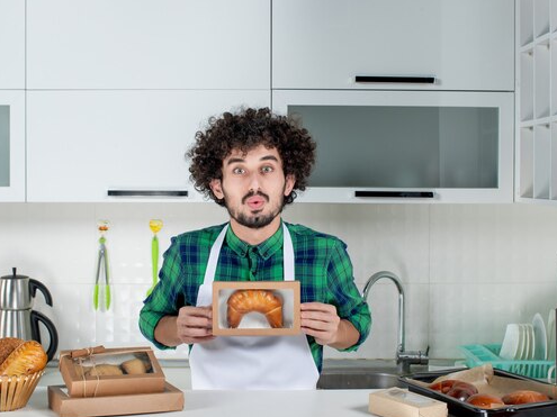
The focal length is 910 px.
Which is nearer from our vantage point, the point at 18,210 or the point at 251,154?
the point at 251,154

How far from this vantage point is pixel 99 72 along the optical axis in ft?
8.83

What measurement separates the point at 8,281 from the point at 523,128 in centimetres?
167

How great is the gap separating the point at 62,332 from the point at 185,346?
422mm

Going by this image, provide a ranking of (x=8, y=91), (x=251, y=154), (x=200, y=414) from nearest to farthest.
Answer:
(x=200, y=414), (x=251, y=154), (x=8, y=91)

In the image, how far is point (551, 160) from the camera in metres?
2.49

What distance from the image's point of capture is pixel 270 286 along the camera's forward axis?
1720 mm

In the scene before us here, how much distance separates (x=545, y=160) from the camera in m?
2.58

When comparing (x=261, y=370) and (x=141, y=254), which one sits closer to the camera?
(x=261, y=370)

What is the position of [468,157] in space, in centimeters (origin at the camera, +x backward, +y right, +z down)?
(-277, 58, -15)

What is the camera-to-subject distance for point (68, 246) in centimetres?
308

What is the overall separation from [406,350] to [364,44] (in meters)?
1.06

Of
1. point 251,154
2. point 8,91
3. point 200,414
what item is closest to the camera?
point 200,414

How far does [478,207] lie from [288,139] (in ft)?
3.90

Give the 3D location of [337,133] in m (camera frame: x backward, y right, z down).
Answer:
(-2.76, 0.18, -0.23)

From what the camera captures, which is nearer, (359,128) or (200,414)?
(200,414)

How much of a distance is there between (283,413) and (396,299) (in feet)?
5.15

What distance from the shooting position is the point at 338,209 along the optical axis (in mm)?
3100

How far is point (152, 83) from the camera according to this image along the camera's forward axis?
2695 mm

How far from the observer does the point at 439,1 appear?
8.99 ft

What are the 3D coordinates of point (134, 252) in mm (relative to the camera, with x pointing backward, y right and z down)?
(-3084, -487, 148)

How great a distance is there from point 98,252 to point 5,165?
19.8 inches

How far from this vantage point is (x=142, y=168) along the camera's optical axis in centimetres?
269
